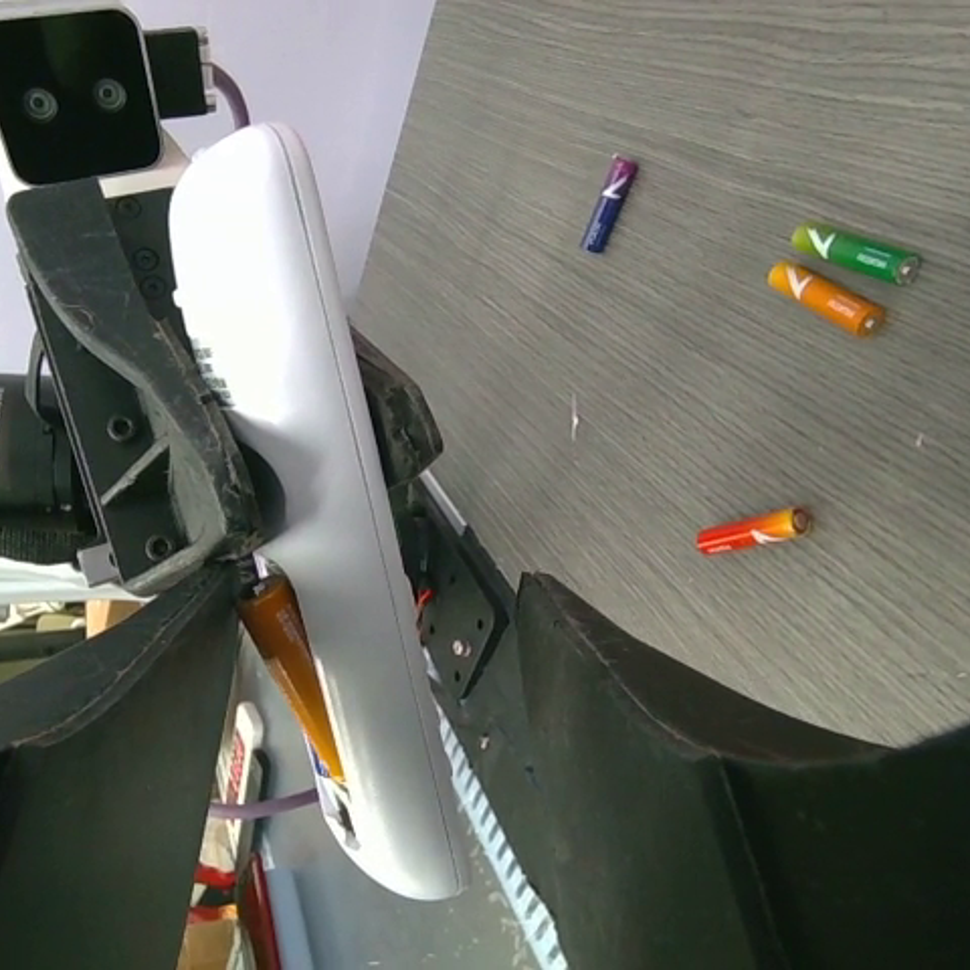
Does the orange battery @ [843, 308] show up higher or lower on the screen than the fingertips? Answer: The orange battery @ [843, 308] is higher in the photo.
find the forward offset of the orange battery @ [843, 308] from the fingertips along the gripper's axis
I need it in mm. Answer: Something like 124 millimetres.
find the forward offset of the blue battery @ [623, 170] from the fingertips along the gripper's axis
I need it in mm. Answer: Something like 255 millimetres.
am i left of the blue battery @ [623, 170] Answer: yes
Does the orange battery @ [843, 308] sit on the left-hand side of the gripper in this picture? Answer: no
